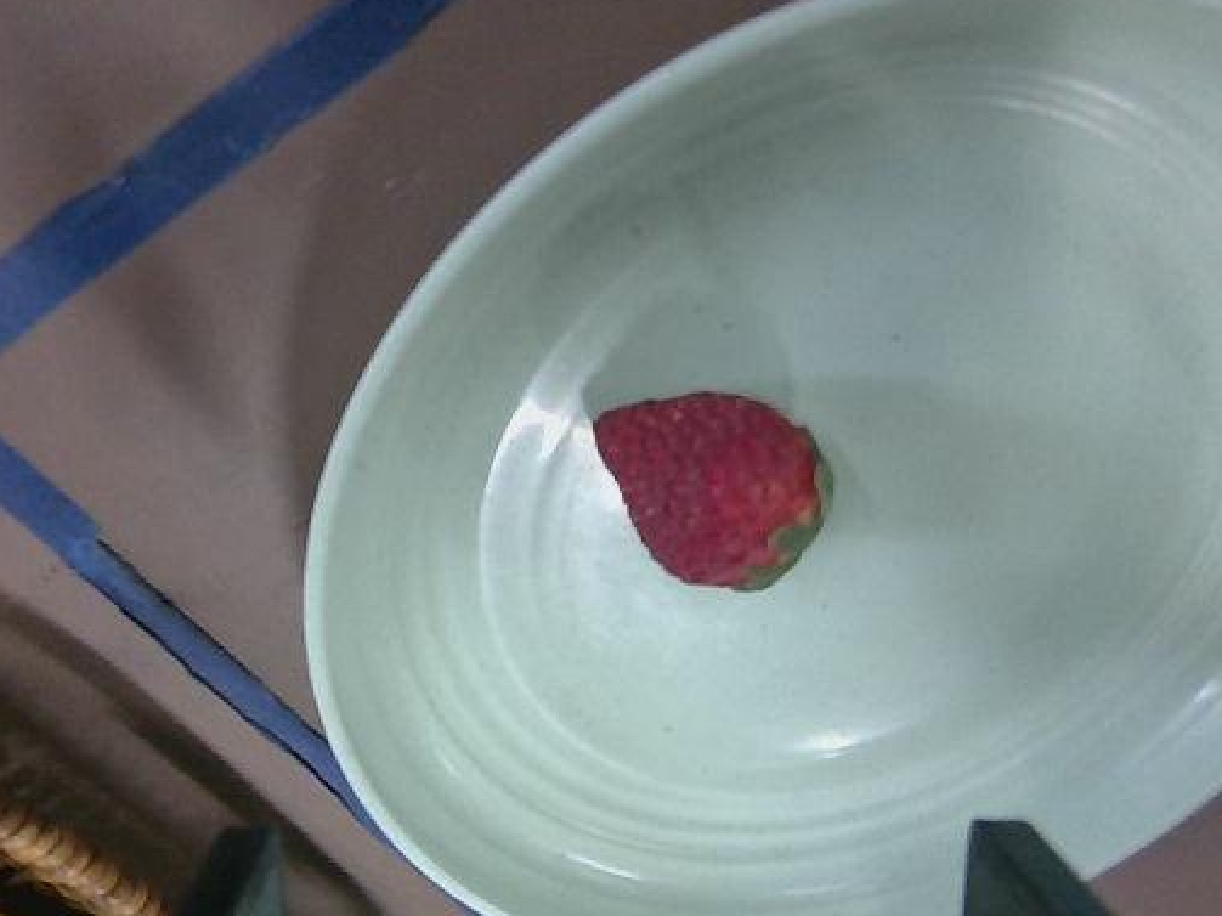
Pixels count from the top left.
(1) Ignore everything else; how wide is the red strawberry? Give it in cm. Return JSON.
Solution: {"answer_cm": 3.2}
